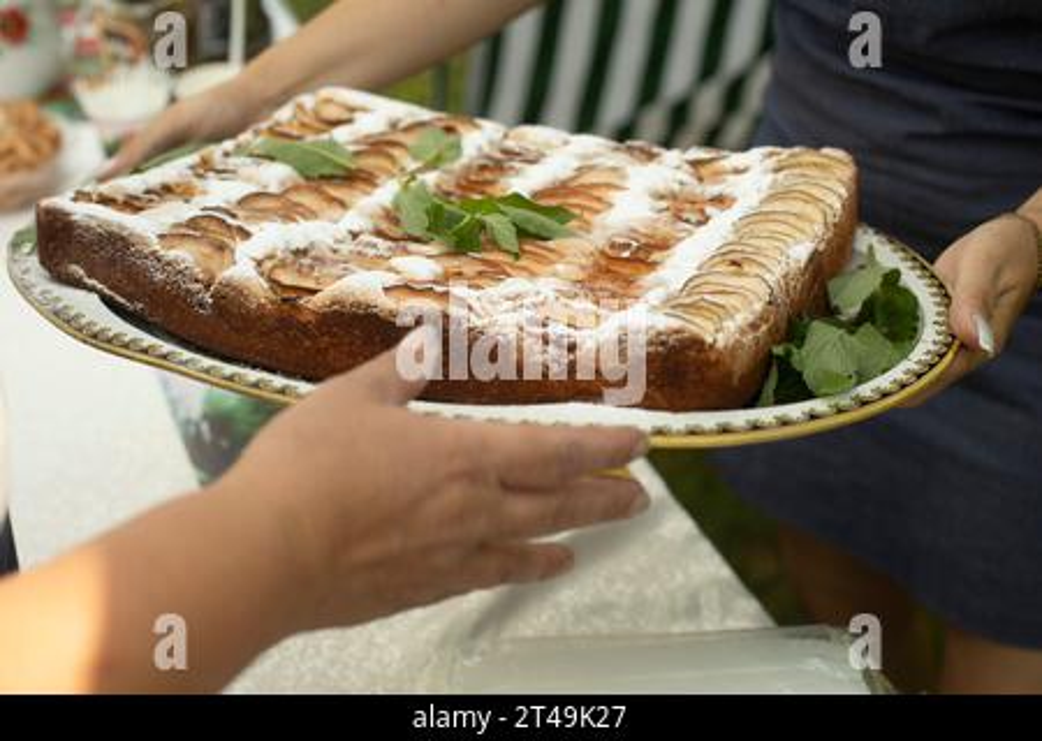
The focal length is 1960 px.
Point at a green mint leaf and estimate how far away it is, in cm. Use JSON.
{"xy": [304, 156], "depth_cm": 101.7}
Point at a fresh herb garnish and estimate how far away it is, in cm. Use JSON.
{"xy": [478, 218], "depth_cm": 93.3}
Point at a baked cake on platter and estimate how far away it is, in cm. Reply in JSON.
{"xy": [371, 262], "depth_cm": 92.2}
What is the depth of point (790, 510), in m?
1.279
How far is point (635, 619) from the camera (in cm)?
98.8
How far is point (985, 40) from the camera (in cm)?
104.0
